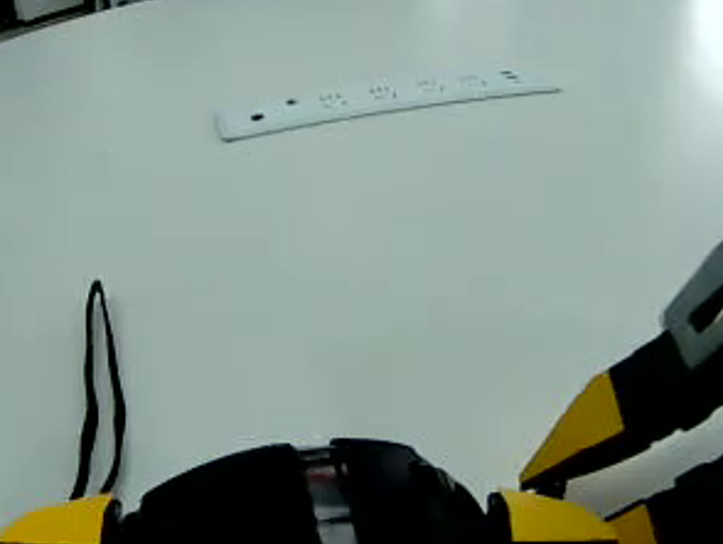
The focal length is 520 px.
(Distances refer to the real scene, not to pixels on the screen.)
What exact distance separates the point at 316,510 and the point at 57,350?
0.19 metres

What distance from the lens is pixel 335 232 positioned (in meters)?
0.28

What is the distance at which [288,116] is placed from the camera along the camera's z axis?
1.227ft

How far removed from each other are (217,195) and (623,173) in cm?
27.1

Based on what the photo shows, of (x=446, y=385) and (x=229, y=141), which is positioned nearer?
(x=446, y=385)

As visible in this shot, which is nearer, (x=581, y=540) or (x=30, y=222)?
(x=581, y=540)

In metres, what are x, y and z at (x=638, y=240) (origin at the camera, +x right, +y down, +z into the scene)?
(0.161, -0.018, 0.273)

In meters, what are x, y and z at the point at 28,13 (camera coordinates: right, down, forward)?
(-3.191, -2.517, 3.833)

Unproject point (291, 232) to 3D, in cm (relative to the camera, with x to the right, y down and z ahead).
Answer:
(-3.7, -2.1, 27.5)

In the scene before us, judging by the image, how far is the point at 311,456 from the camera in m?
0.09

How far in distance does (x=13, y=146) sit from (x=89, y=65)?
19.3 cm

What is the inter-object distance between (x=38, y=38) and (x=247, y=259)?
0.72m

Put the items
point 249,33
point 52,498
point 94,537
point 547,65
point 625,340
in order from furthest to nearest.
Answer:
point 249,33
point 547,65
point 625,340
point 52,498
point 94,537

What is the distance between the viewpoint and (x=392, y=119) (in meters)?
0.38

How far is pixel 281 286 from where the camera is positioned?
246 millimetres

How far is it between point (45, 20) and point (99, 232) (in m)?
5.21

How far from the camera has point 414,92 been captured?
0.41 m

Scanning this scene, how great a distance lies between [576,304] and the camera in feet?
0.78

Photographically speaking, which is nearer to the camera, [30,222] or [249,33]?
[30,222]

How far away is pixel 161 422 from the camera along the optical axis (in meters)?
0.19

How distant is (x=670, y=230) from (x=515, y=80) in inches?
8.69

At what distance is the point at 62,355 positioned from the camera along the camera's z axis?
21.1 centimetres

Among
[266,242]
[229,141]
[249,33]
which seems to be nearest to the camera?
[266,242]
